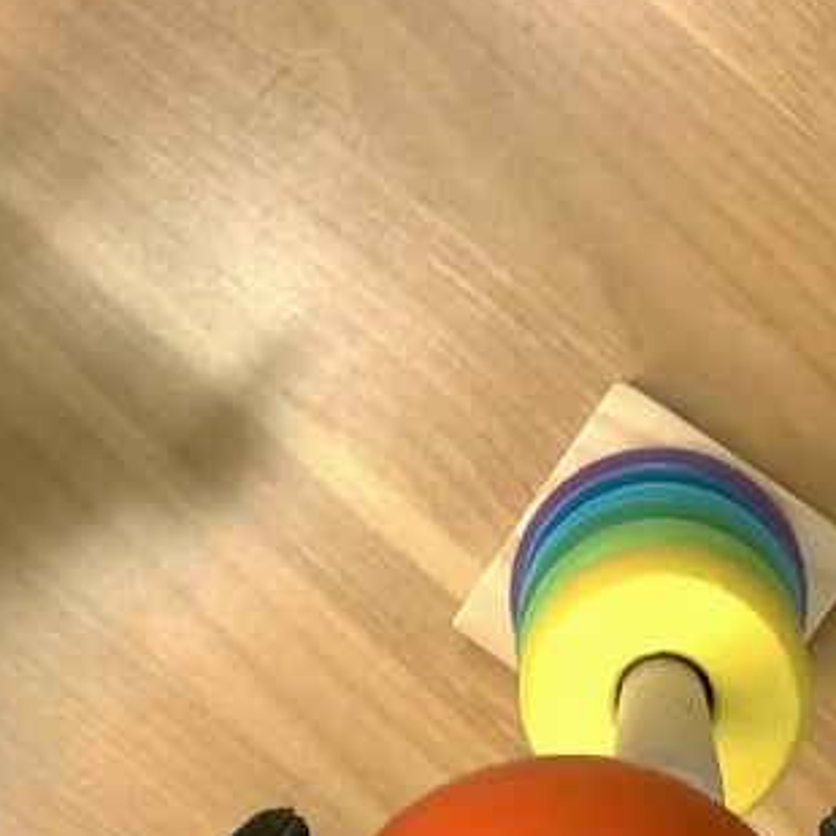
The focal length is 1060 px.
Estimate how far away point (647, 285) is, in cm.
30.4
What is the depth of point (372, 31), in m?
0.30
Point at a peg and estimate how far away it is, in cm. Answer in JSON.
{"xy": [666, 729], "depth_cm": 14.8}
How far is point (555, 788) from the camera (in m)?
0.09
